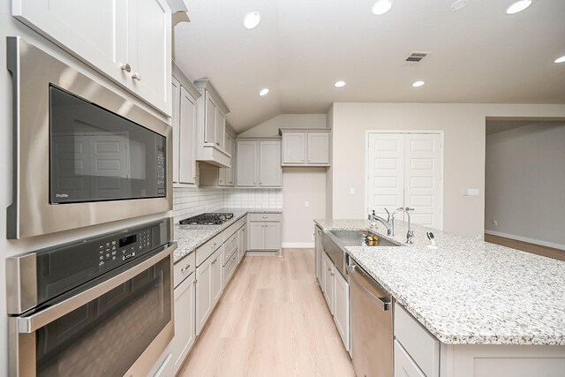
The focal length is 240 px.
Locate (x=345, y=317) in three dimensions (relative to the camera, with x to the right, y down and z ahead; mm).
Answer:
(472, 964, 1824)

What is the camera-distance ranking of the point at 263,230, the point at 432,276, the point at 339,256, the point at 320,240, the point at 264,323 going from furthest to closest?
the point at 263,230 > the point at 320,240 > the point at 264,323 > the point at 339,256 > the point at 432,276

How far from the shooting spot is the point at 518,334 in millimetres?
695

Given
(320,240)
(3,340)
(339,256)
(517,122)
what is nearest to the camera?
(3,340)

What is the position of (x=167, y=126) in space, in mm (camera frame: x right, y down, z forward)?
(-495, -266, 1048)

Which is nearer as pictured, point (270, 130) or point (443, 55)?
point (443, 55)

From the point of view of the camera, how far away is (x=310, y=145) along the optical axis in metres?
4.90

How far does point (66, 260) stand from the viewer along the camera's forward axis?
1.83 ft

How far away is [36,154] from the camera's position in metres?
0.49

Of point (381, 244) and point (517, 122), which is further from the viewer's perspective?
point (517, 122)

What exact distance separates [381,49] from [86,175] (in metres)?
3.24

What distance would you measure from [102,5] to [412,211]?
195 inches

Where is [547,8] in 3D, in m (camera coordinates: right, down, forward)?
(2.44, -1.65, 2.24)

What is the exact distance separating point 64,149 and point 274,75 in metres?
3.29

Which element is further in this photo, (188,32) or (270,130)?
(270,130)

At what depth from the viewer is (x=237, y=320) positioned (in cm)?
241

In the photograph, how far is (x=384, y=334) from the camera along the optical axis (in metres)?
1.11

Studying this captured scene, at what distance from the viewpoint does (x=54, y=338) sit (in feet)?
1.79

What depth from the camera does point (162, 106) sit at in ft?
3.42

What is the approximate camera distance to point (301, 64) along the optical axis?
3.23 metres

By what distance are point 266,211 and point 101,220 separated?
13.6 feet

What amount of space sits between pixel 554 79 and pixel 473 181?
6.01ft

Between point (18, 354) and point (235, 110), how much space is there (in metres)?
3.85
